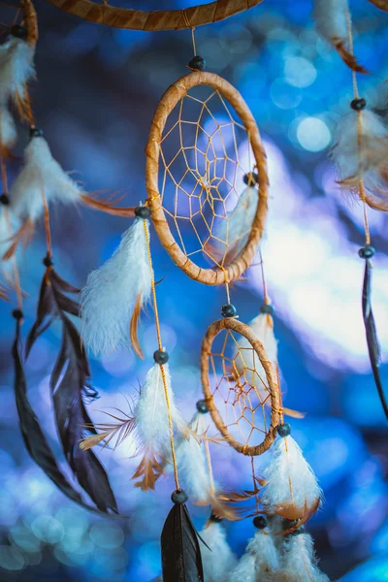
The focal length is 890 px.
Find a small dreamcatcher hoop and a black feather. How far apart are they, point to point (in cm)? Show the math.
Small dreamcatcher hoop: at (206, 177), depth ≈ 37.9 cm
Black feather: at (71, 388), depth ≈ 39.5 cm
Gap in the image plane ≈ 10.9 cm
Depth gap = 39.5 − 37.9 = 1.6 cm
Straight-line distance = √(gap in the image plane² + depth gap²) = √(10.9² + 1.6²) = 11.0 cm
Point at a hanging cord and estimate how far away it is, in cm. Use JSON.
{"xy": [160, 348], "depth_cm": 34.6}
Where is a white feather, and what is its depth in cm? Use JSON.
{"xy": [116, 292], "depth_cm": 33.9}
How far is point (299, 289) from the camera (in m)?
0.453
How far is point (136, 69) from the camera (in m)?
0.423
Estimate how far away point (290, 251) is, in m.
0.451
